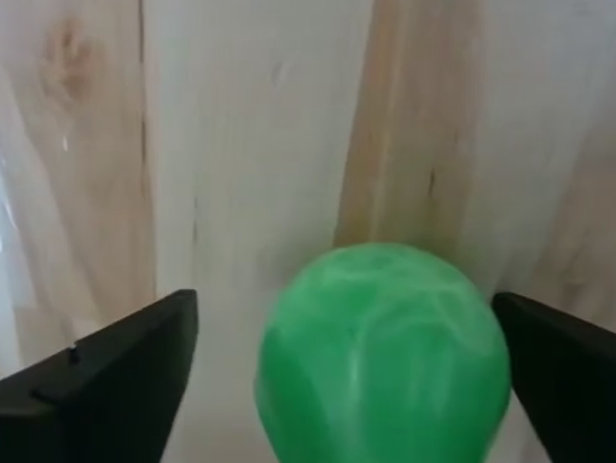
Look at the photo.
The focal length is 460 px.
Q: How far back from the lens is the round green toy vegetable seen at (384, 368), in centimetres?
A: Depth: 8.6 centimetres.
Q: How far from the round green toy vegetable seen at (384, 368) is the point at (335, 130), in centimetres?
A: Straight line: 5.0 centimetres.
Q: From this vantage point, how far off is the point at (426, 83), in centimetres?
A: It's 9.4 centimetres away.
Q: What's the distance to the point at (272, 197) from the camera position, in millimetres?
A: I'd say 109 millimetres.
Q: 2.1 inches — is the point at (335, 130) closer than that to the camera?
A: nope
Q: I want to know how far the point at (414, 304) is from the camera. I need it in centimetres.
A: It's about 9.1 centimetres away.
